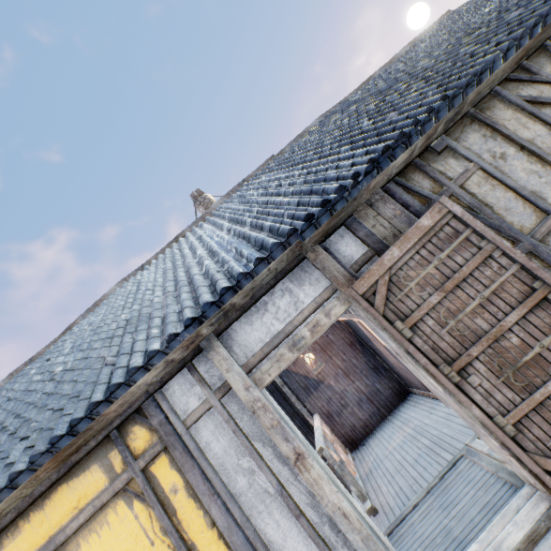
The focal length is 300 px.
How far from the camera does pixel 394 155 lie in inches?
107

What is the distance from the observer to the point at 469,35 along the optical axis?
415 cm

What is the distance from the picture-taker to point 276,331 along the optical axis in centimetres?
294

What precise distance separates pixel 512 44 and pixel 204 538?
5.18 m

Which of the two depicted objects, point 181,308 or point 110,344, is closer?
point 181,308

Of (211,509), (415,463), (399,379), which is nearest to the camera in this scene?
(211,509)

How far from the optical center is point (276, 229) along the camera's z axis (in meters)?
2.75

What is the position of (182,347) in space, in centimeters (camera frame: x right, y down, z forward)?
(-81, 62, 257)

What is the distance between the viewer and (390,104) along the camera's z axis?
386cm

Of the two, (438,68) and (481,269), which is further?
(438,68)

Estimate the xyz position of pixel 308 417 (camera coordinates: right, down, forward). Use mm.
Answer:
(815, 3520, 7474)

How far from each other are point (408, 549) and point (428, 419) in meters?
2.53

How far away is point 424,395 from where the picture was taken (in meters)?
6.40

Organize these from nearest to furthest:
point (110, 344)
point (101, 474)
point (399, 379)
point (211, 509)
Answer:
point (211, 509)
point (101, 474)
point (110, 344)
point (399, 379)

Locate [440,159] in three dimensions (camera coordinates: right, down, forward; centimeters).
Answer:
(179, -125, 326)

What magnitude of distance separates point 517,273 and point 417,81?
2.96 meters

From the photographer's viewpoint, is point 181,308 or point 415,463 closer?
point 181,308

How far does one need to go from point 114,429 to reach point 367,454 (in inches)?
213

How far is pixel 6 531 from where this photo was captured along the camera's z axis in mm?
2708

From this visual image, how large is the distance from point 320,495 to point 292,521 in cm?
32

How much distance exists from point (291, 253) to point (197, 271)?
1.25m

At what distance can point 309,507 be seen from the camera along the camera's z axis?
250cm

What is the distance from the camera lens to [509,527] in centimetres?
239
